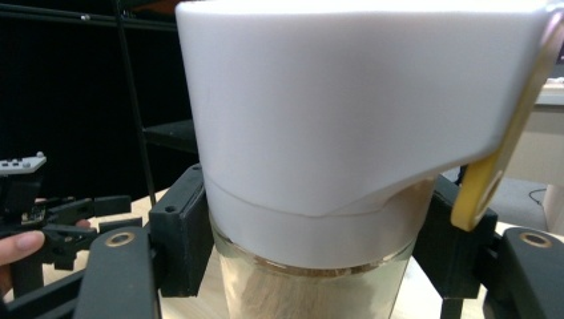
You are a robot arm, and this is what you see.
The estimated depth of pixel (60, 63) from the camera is 96 cm.
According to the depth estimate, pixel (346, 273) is 7 cm from the camera.
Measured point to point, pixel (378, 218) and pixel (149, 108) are 138 cm apart.
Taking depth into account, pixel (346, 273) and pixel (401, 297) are 30 cm apart.
